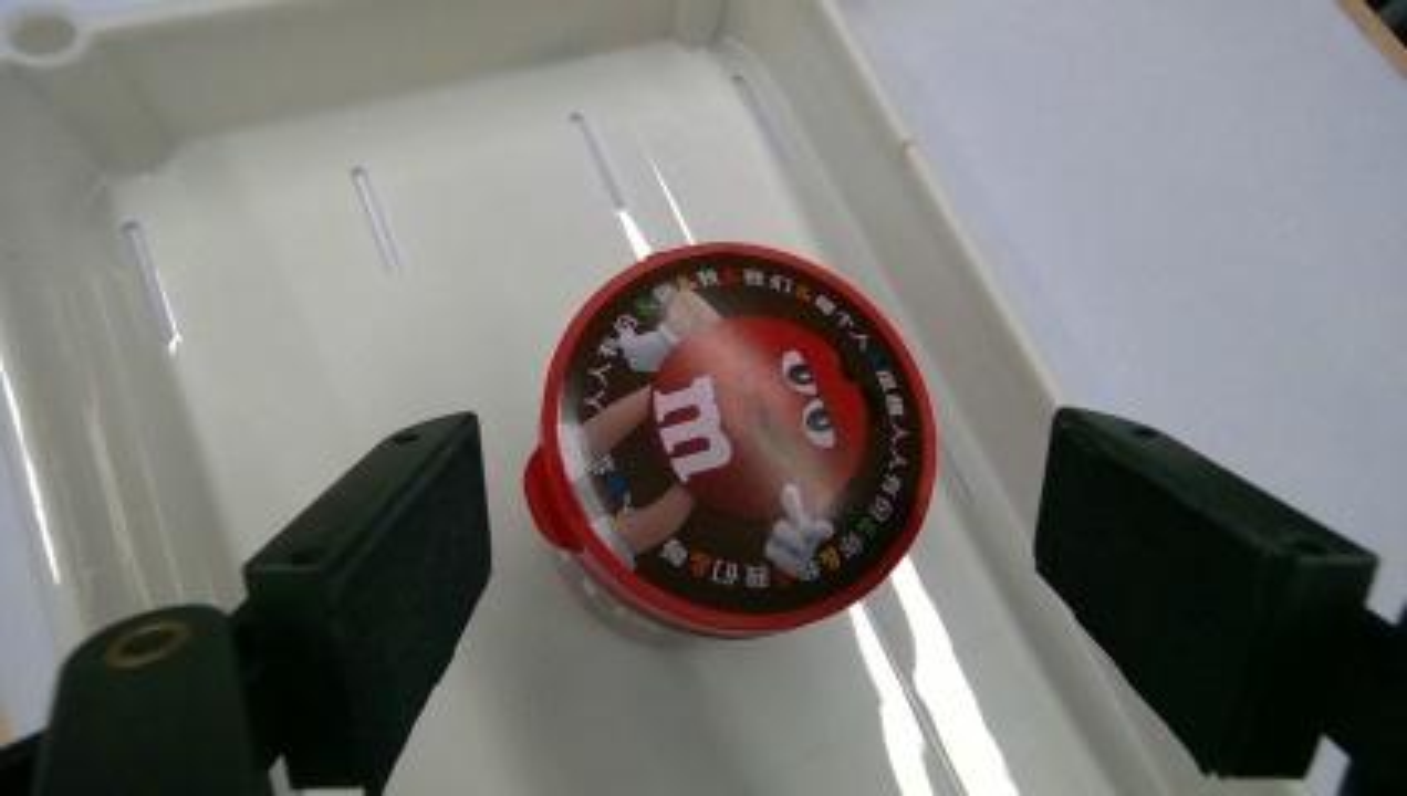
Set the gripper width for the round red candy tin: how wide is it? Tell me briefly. Something like 64 millimetres.
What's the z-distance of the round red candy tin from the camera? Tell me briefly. Somewhere near 110 millimetres.
